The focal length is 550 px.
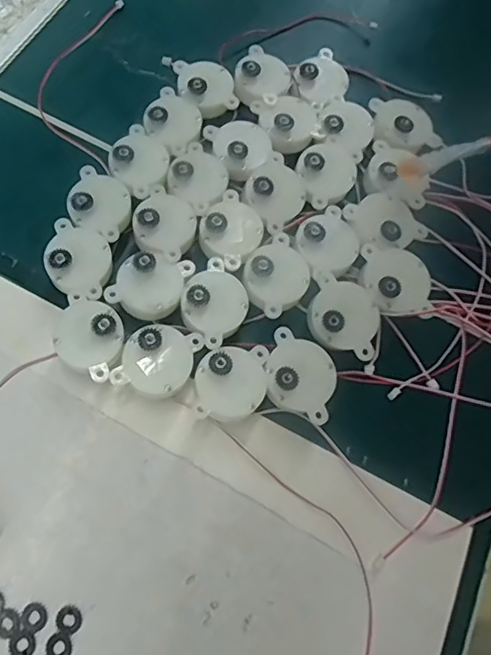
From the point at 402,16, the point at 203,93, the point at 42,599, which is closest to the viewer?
the point at 42,599

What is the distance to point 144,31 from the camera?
33.4 cm

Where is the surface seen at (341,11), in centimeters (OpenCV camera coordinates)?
(6.6, -21.9, 36.6)

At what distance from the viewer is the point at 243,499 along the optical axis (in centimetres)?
26.0

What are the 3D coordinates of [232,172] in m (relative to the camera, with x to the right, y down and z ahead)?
(-0.008, -0.084, 0.287)

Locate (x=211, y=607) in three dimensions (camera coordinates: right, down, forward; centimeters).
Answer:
(-1.6, 11.7, 24.6)

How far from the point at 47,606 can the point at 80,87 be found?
27.4 centimetres

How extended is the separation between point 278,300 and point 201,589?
13.2 centimetres

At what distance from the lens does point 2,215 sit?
284mm

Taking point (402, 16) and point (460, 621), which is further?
point (402, 16)

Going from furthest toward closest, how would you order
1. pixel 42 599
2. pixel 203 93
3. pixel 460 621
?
pixel 203 93 > pixel 460 621 > pixel 42 599

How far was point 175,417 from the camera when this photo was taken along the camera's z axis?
0.267m

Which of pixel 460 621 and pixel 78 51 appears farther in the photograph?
pixel 78 51

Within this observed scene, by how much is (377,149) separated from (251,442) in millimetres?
174

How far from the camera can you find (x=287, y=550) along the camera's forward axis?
0.257m

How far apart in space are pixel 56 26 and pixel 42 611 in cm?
32.9

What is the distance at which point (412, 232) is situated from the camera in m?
0.294

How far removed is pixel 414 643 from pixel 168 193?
0.229 meters

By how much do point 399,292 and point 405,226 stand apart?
0.137 ft

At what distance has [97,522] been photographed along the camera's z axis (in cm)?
24.7

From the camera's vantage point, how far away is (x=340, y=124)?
29.8 cm

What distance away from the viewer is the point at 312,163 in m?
0.289

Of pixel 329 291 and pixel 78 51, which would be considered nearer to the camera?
pixel 329 291
